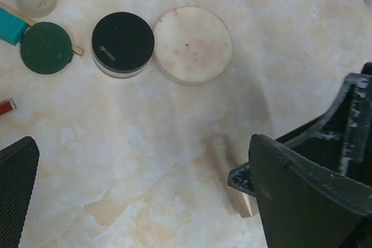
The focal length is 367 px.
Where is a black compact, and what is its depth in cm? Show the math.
Location: (122, 44)
Edges: (122, 12), (122, 78)
Size in pixels = 78 - 12 = 66 px
Actual size ≈ 6.6 cm
Distance from the camera = focal length · actual size / size in pixels = 367 · 6.6 / 66 = 36.7 cm
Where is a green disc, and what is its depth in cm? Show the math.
Location: (47, 47)
Edges: (37, 23), (54, 73)
Size in pixels = √((54 - 37)² + (73 - 23)²) = 53 px
Actual size ≈ 5.4 cm
Distance from the camera = focal length · actual size / size in pixels = 367 · 5.4 / 53 = 37.4 cm
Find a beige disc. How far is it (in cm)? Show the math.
Location: (193, 44)
Edges: (154, 47), (232, 44)
Size in pixels = √((232 - 154)² + (47 - 44)²) = 78 px
Actual size ≈ 8.4 cm
Distance from the camera = focal length · actual size / size in pixels = 367 · 8.4 / 78 = 39.5 cm
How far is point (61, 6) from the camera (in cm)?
38.9
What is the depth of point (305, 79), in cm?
40.7
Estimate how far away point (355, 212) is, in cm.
7.4
